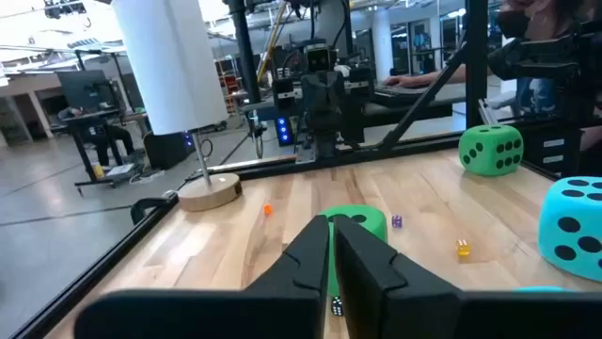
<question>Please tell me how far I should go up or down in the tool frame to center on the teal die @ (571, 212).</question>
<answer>down 8.0 cm</answer>
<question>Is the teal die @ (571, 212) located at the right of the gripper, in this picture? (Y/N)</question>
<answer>Y</answer>
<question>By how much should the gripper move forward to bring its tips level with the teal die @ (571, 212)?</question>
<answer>16.3 cm</answer>
